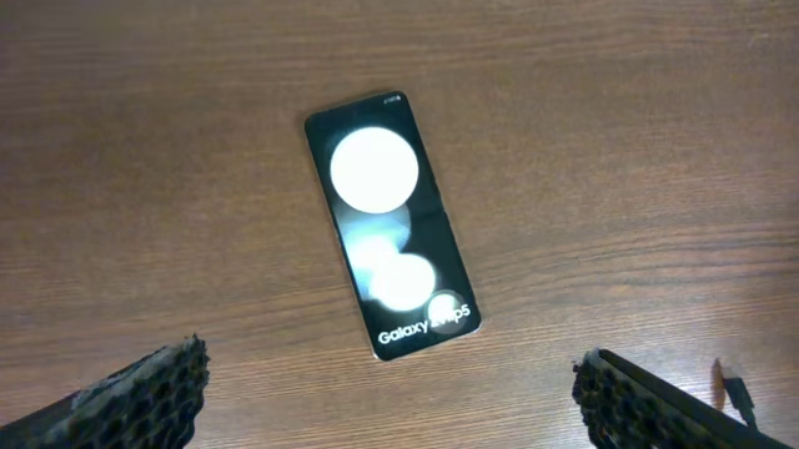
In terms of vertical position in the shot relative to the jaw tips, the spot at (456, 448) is further down.
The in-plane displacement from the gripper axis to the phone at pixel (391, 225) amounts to 0.5 centimeters to the left and 4.1 centimeters down.
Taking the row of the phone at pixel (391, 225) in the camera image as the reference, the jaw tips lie below it.
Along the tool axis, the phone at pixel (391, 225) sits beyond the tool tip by 16.1 centimeters.
